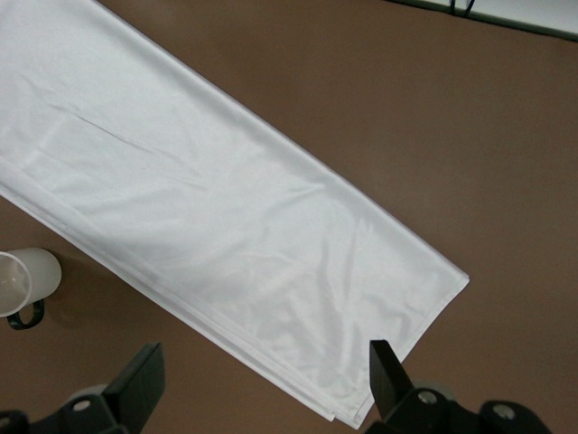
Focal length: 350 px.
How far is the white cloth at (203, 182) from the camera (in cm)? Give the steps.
Physical size ≈ 35.1 cm
Edges: (132, 284), (252, 114)
Size in the image = √((252 − 132)² + (284 − 114)²) = 208 px
Distance = focal length × physical size / size in the image = 350 × 35.1 / 208 = 59.1 cm
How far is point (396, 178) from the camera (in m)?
0.61
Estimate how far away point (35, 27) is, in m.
0.57
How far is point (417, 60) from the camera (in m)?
0.61
